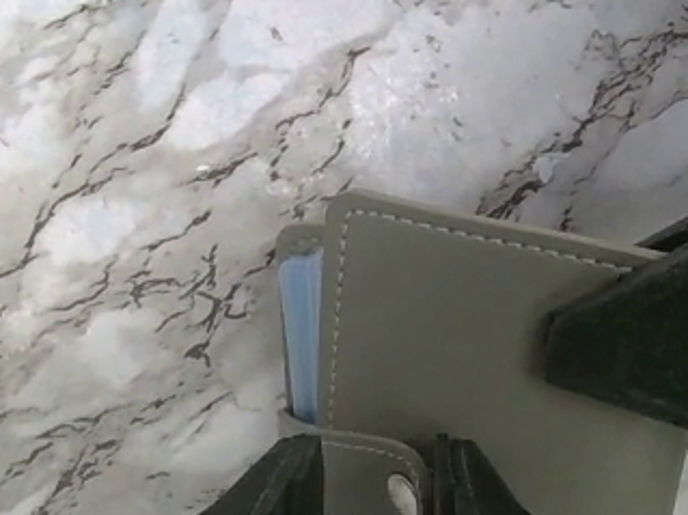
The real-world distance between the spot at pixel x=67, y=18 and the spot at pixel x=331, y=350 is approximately 0.09 meters.
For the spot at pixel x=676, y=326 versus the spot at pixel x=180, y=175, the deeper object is the spot at pixel x=180, y=175.
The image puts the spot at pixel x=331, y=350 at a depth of 0.15 meters.
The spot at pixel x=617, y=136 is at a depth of 0.21 meters.
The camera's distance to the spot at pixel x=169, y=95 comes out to 0.19 meters.
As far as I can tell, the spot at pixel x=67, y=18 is 0.19 meters from the camera.
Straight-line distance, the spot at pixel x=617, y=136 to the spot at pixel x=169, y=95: 0.11 meters.
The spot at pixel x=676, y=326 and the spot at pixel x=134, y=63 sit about 0.13 meters from each other.
